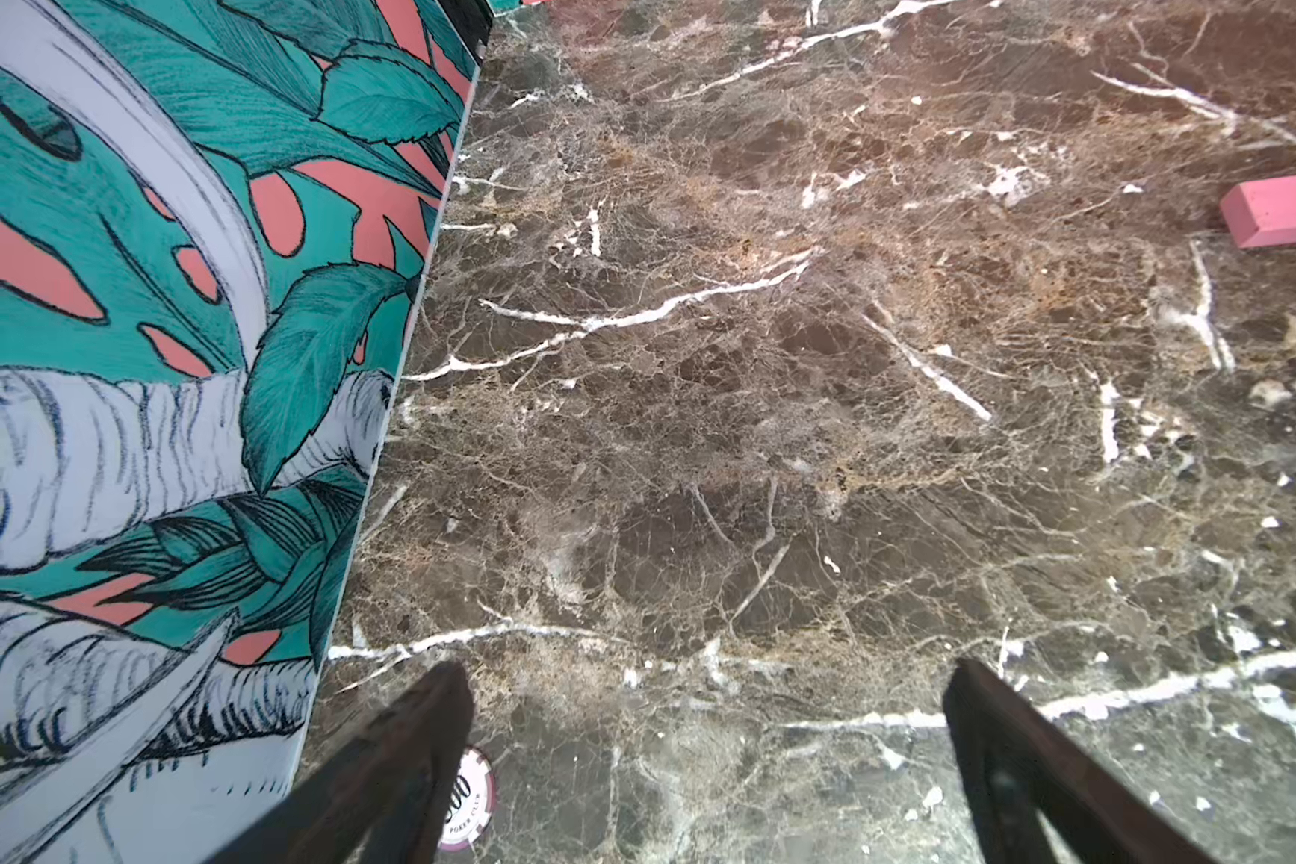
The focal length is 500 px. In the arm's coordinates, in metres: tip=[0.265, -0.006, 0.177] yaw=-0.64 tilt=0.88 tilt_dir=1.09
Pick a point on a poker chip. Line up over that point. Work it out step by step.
Poker chip: at (475, 791)
Going straight down, the gripper lands at: (768, 652)
Error right in the picture ≈ -0.147 m
Error up in the picture ≈ -0.059 m
Picture right, in the arm's axes = (cos(yaw), sin(yaw)) = (cos(-0.64), sin(-0.64)) = (0.802, -0.597)
Picture up, in the arm's axes = (-sin(yaw), cos(yaw)) = (0.597, 0.802)
Move = error right · picture right + error up · picture up = -0.147 · (0.802, -0.597) + (-0.059) · (0.597, 0.802) = (-0.153, 0.040) m
Target = tip + move = (0.265, -0.006) + (-0.153, 0.040) = (0.112, 0.034) m
Length of the move = √((-0.153)² + 0.040²) = 0.158 m
Already lined up (within 0.02 m)? 0.158 ≥ 0.02, so no
